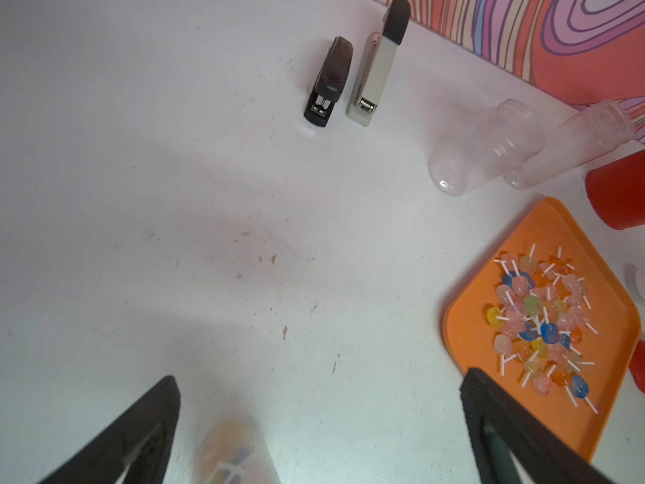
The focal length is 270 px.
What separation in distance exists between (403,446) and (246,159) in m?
0.298

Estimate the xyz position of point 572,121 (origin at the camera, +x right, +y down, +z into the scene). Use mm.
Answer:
(301, -137, 341)

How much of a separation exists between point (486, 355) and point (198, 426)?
30.0 cm

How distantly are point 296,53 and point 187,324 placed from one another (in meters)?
0.317

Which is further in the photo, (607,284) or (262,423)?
(607,284)

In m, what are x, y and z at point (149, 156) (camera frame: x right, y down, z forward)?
(-0.159, -0.074, 0.239)

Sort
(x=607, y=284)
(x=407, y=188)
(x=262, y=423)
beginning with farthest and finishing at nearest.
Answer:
(x=607, y=284) → (x=407, y=188) → (x=262, y=423)

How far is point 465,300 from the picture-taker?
323 mm

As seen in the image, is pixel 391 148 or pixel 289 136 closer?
pixel 289 136

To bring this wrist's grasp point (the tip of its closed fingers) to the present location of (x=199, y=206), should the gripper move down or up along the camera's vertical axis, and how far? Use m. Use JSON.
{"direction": "up", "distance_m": 0.080}

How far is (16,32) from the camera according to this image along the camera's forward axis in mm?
225

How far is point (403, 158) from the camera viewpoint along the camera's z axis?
1.152 ft

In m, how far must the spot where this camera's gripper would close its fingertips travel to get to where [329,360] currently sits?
0.166

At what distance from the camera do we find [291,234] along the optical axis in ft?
0.885

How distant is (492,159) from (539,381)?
245 mm

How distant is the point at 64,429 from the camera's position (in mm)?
176

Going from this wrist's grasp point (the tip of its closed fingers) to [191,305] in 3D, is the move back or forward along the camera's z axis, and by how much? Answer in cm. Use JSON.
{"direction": "forward", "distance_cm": 12.6}

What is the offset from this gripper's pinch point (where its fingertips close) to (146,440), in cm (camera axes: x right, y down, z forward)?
(-4.5, 0.3, -2.2)

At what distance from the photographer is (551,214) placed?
42.6 cm

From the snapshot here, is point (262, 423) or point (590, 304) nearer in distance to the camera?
point (262, 423)

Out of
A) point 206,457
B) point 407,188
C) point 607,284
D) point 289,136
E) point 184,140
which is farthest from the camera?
point 607,284

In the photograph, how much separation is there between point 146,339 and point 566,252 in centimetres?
54.0

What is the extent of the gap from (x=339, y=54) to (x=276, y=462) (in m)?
0.375

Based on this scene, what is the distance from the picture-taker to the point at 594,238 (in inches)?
17.90

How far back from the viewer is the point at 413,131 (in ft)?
1.218

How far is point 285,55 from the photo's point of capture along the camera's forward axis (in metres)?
0.325

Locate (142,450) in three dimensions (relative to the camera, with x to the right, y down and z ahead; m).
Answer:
(-0.050, 0.054, 0.074)
